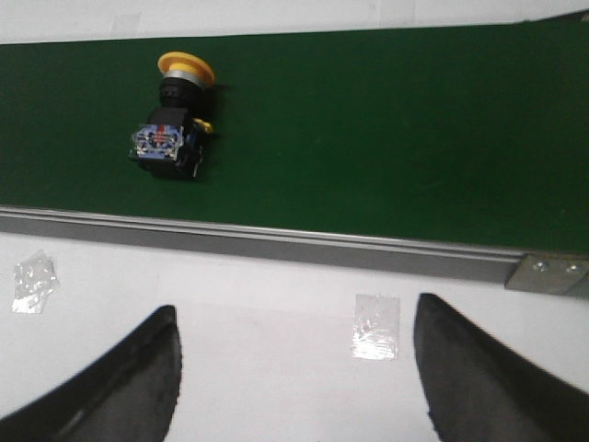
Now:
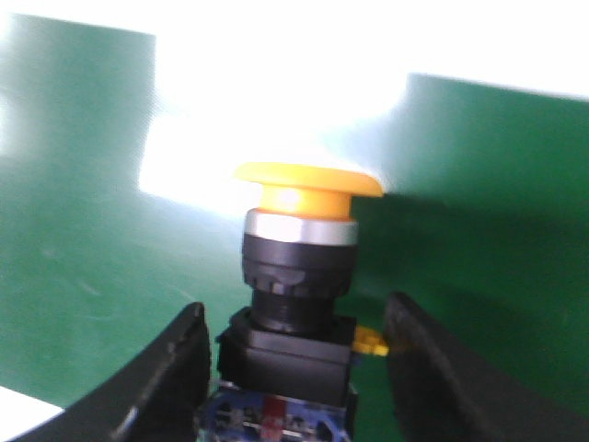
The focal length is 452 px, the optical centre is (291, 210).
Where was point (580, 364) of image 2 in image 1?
[483, 139]
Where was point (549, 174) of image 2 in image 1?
[449, 60]
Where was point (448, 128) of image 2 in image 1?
[397, 50]
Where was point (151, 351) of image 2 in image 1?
on the gripper
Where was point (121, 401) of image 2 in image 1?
on the gripper
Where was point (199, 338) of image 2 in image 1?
on the gripper
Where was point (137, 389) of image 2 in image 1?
on the gripper
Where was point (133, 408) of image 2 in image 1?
on the gripper
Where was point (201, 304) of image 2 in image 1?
on the gripper
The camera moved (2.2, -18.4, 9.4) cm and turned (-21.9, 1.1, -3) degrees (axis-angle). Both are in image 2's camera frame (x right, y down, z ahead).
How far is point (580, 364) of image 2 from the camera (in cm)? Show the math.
Same point in image 1: (483, 139)
Lens distortion: small
With the camera's turn undone = (483, 139) rotated by (21.9, -1.1, 3) degrees = (508, -46)
Disparity in y = -46 - 364 = -410 px
Pixels from centre = -46 - 210 = -256 px
Depth = (focal length × move down - pixels from centre × move ahead) / disparity = (452 × (-18.4) - (-256) × 9.4) / (-410) = (-8316.8 - (-2406.4)) / (-410) = -5910.4 / (-410) = 14.4 cm
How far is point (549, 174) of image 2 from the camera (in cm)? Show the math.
Same point in image 1: (449, 60)
Lens distortion: small
With the camera's turn undone = (449, 60) rotated by (21.9, -1.1, 3) degrees = (490, -159)
Disparity in y = -159 - 174 = -333 px
Pixels from centre = -159 - 210 = -369 px
Depth = (focal length × move down - pixels from centre × move ahead) / disparity = (452 × (-18.4) - (-369) × 9.4) / (-333) = (-8316.8 - (-3468.6)) / (-333) = -4848.2 / (-333) = 14.6 cm
